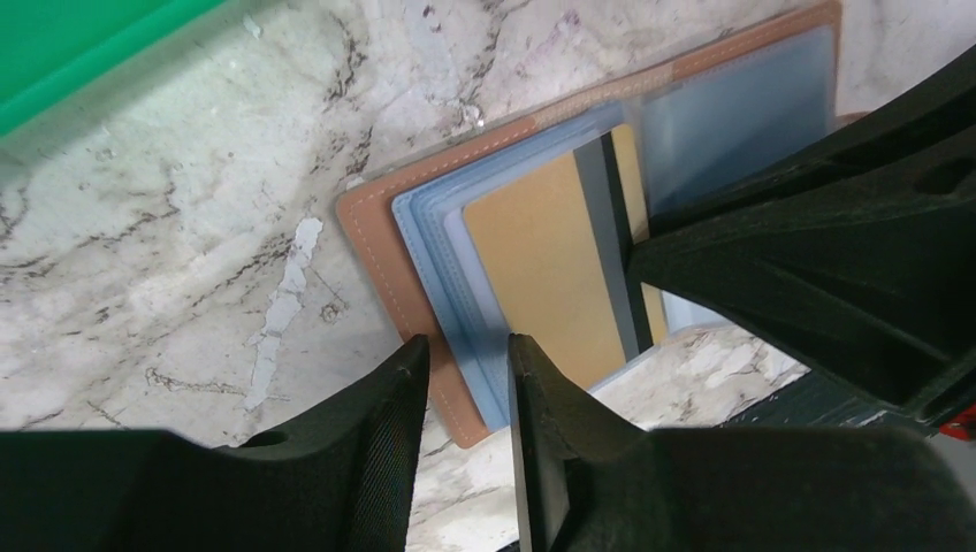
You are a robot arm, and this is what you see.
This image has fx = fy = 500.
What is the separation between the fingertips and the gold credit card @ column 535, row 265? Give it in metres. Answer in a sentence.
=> Distance from the claw tips to the gold credit card @ column 535, row 265 is estimated at 0.031 metres.
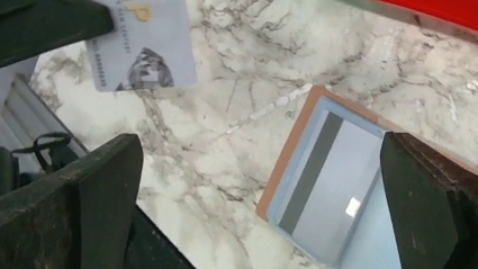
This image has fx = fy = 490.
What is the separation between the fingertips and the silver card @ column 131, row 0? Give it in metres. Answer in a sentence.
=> Distance from the claw tips to the silver card @ column 131, row 0 is estimated at 0.124 metres.
